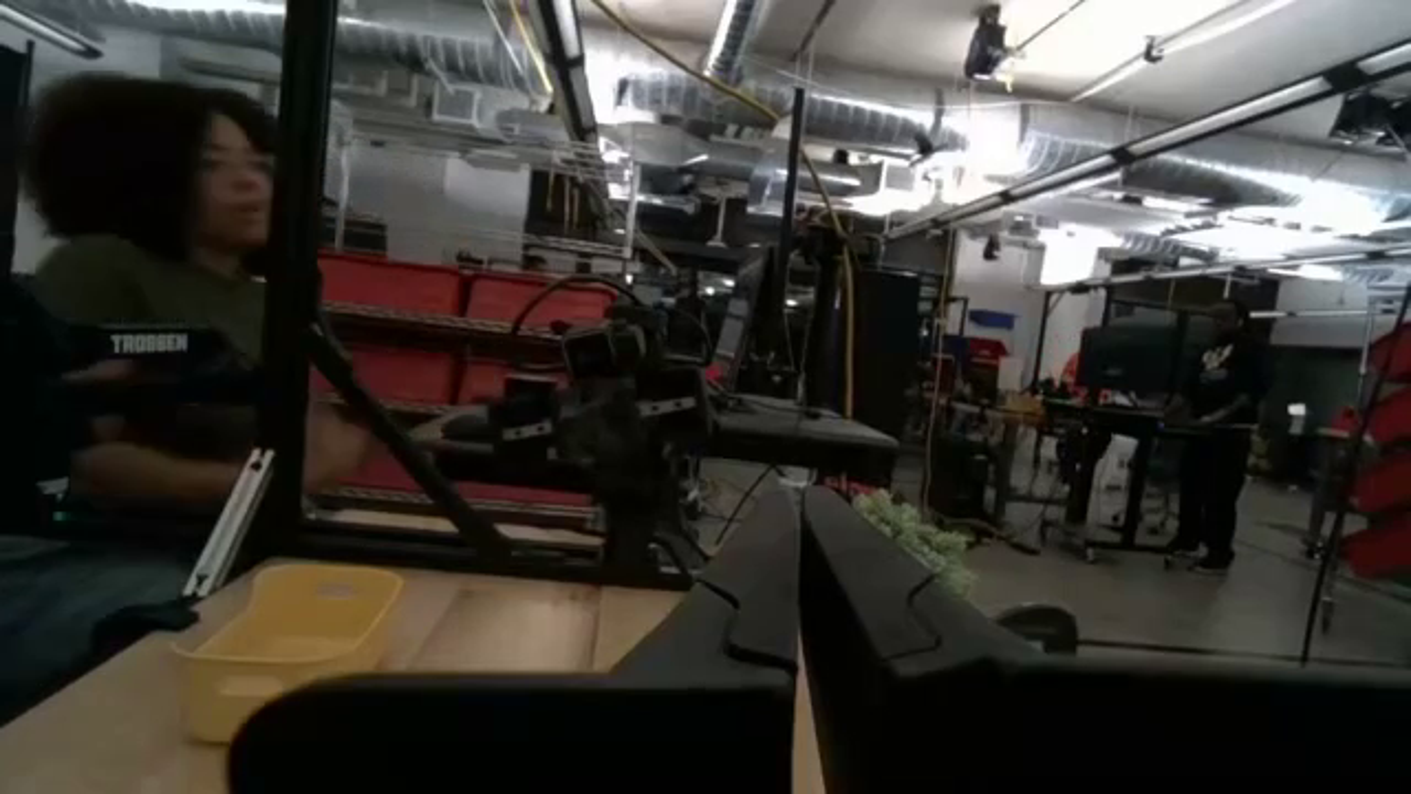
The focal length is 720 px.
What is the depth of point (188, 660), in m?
0.406
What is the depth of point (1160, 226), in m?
5.173
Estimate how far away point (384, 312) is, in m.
2.304
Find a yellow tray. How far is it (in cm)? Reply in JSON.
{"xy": [305, 636], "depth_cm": 54.4}
